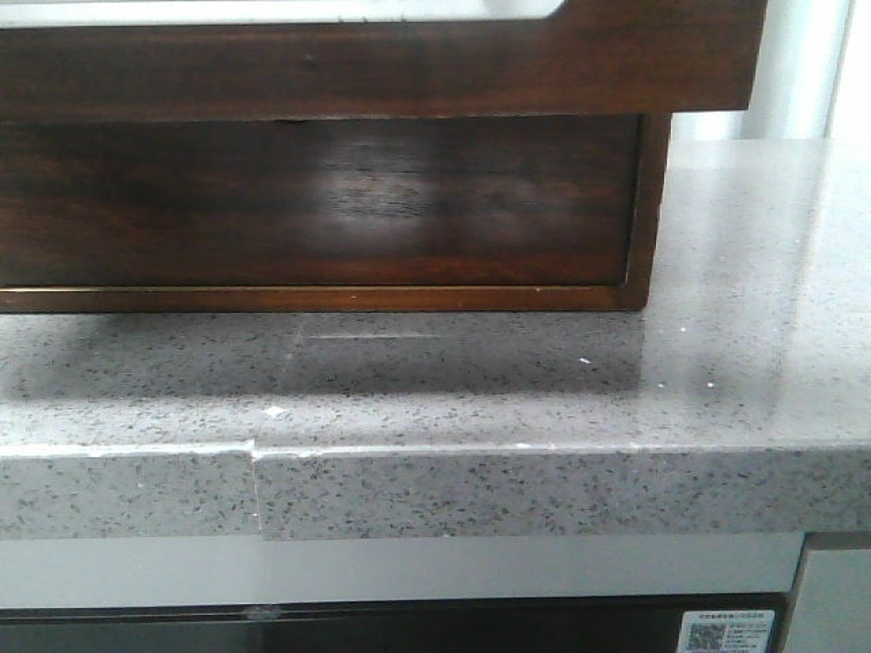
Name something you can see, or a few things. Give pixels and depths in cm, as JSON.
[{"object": "upper wooden drawer", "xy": [588, 56], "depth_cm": 20.5}, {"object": "dark wooden drawer cabinet", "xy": [135, 180], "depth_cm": 32.2}, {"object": "lower wooden drawer", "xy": [445, 200], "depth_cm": 32.7}]
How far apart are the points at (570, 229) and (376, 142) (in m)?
0.103
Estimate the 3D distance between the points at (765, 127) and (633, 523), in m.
0.789
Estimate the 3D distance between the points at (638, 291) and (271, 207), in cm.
18.8
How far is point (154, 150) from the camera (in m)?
0.317
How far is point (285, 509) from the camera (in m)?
0.245
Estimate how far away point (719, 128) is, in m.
0.817
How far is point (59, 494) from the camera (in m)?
0.245
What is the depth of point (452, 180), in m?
0.322
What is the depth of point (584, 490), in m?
0.243
